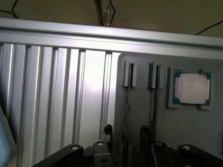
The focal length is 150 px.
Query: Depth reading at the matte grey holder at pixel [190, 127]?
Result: Approx. 0.213 m.
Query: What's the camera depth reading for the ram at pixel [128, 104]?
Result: Approx. 0.198 m.
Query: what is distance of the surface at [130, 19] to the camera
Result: Approx. 1.112 m.
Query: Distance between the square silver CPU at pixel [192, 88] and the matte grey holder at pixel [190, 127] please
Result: Approx. 0.058 m.
